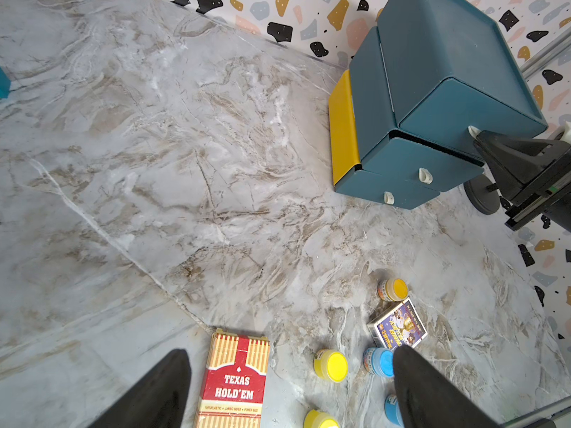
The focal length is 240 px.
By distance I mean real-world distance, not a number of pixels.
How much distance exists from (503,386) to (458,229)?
0.284 meters

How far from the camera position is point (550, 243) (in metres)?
0.576

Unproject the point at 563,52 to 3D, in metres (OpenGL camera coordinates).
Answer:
(0.680, 0.371, -0.583)

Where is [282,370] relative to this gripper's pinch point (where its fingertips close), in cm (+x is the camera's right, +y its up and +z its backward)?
(-0.6, -12.9, -19.9)

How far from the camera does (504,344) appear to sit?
453 millimetres

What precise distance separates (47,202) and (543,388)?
0.862 metres

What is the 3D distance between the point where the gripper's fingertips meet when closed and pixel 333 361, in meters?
0.232

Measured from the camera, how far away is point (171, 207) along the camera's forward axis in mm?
315

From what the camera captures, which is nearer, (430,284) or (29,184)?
(29,184)

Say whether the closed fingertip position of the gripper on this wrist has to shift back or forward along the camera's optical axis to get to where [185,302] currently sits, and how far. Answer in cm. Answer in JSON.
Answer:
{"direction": "forward", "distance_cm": 18.8}

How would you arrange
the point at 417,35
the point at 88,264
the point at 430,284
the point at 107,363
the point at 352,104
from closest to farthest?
the point at 107,363
the point at 88,264
the point at 417,35
the point at 352,104
the point at 430,284

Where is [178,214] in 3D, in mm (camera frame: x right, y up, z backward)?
(-138, -1, -316)

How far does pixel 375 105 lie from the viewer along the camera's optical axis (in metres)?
0.347

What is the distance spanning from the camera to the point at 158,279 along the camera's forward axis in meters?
0.281

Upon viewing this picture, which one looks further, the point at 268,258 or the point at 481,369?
the point at 481,369

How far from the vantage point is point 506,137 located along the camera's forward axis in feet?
0.902

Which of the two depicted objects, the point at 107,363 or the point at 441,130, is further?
the point at 441,130

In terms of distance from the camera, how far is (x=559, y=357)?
0.501 metres

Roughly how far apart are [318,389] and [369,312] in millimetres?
131

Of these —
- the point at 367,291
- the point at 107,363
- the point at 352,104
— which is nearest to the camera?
the point at 107,363

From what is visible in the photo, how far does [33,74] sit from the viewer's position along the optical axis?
313 millimetres

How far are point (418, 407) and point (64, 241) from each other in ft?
1.109

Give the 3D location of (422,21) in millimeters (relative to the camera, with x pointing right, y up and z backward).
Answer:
(165, 217, -292)

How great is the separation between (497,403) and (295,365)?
390 millimetres

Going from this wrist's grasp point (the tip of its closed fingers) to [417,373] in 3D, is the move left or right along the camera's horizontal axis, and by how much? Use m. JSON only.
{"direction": "right", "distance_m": 0.039}

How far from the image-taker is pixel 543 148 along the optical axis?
0.837 feet

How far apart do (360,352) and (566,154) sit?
31.0 centimetres
